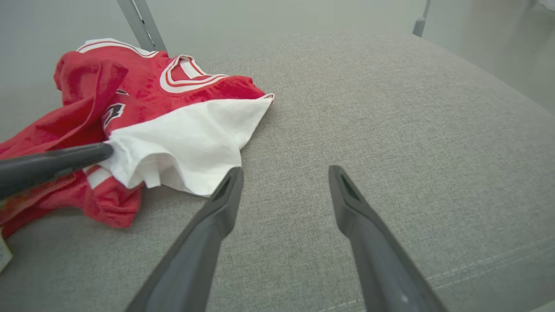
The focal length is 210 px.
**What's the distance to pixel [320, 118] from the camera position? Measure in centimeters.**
21.5 centimeters

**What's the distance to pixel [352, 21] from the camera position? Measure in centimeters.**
75.1 centimeters

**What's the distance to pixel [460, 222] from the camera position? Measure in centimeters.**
14.7 centimeters

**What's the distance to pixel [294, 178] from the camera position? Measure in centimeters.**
17.5 centimeters

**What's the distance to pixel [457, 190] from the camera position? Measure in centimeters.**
16.0 centimeters

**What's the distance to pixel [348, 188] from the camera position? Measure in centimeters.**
8.8 centimeters

